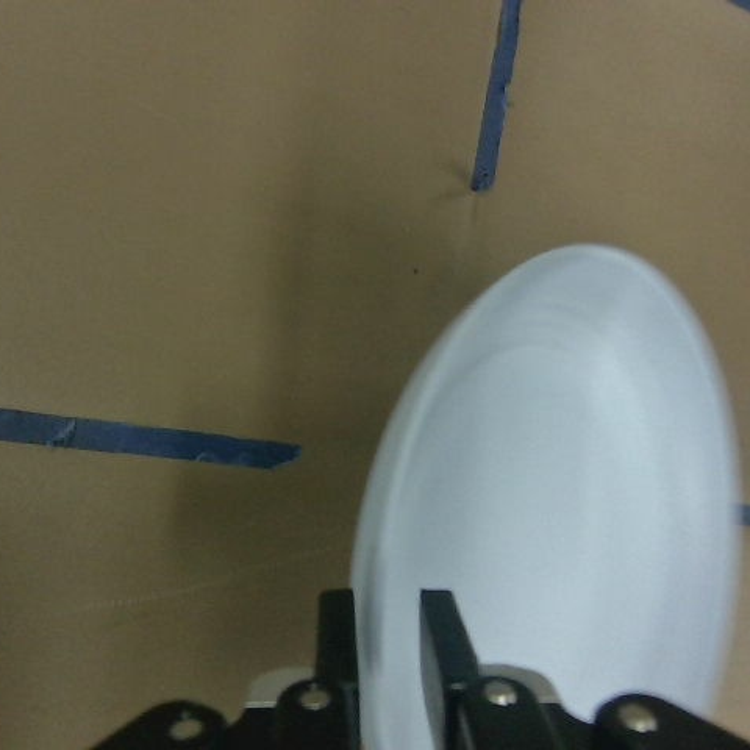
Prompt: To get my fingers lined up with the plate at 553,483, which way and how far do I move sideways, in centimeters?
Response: Looks like 6.1 cm to the right.

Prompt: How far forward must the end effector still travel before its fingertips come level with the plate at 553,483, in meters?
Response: About 0.080 m, forward only.

